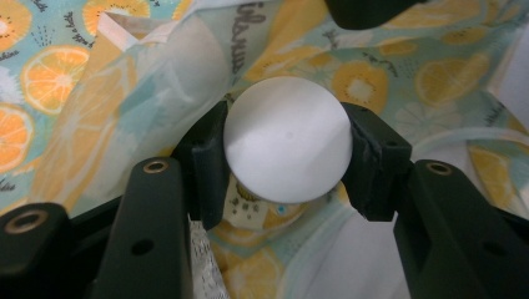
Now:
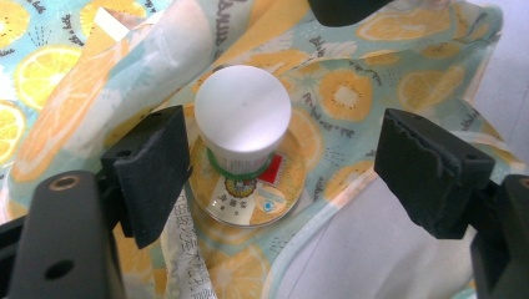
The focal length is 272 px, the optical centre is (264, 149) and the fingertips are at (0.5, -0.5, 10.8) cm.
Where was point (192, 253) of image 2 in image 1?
[206, 258]
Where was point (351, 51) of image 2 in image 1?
[366, 40]
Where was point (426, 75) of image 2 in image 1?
[446, 64]
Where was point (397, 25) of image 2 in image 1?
[420, 15]
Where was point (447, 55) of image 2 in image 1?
[470, 40]
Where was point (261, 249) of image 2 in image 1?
[274, 252]
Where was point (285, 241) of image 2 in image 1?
[298, 244]
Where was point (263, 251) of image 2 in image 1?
[277, 254]
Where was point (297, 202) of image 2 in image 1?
[310, 205]
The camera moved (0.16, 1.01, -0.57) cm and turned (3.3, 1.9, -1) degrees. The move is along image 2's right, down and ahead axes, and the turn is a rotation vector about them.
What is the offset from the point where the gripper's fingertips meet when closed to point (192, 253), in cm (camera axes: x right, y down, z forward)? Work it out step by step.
In image 1: (206, 258)
Lens distortion: small
With the camera's turn undone = (206, 258) rotated by (-3.3, -1.9, 1) degrees = (193, 276)
Parallax in y = 276 - 253 = 23 px
Pixels from centre = 276 - 149 = 127 px
Depth = (focal length * move down - pixels from centre * move ahead) / parallax = (272 * 1.01 - 127 * (-0.57)) / 23 = (274.72 - (-72.39)) / 23 = 347.11 / 23 = 15.1 cm
Right of the camera = (x - centre x) * depth / focal length = (192 - 264) * 15.1 / 272 = -4.0 cm
Down from the camera = (y - centre y) * depth / focal length = (253 - 149) * 15.1 / 272 = 5.8 cm
Offset = (right, down, depth) - fingertips = (-4.0, 5.8, 15.1) - (0.5, -0.5, 10.8) = (-4.5, 6.3, 4.3) cm
If I closed now, would that point be between the fingertips? no
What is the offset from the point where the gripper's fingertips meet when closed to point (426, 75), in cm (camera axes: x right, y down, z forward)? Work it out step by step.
In image 1: (446, 64)
Lens distortion: small, but the shift is too small to rely on once the turn is undone
Estimated depth ≈ 22.0 cm
Right of the camera ≈ 13.2 cm
Down from the camera ≈ -6.1 cm
Offset = (right, down, depth) - fingertips = (13.2, -6.1, 22.0) - (0.5, -0.5, 10.8) = (12.7, -5.6, 11.2) cm
If I closed now, would that point be between the fingertips? no
